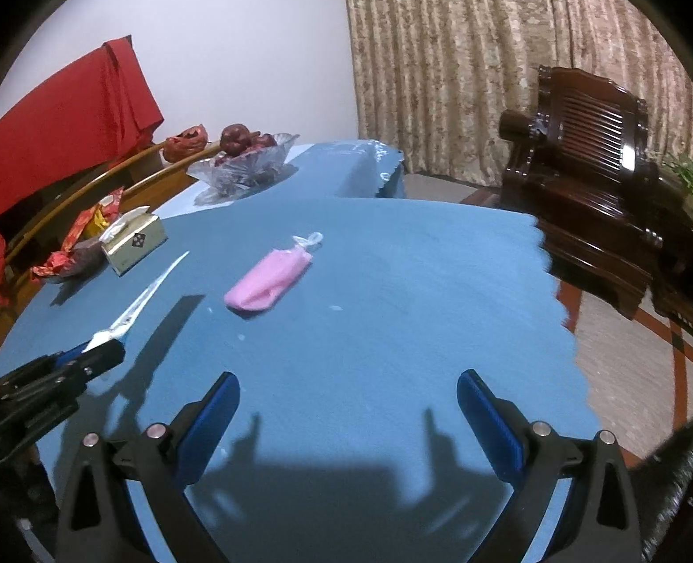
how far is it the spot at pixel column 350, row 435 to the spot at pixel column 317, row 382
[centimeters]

Around 4.4 centimeters.

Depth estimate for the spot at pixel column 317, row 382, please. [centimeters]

Estimated at 16.9 centimeters.

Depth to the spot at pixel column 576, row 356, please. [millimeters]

That's 147 millimeters.

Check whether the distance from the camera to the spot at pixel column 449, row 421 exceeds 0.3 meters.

no

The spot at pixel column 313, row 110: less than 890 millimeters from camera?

no

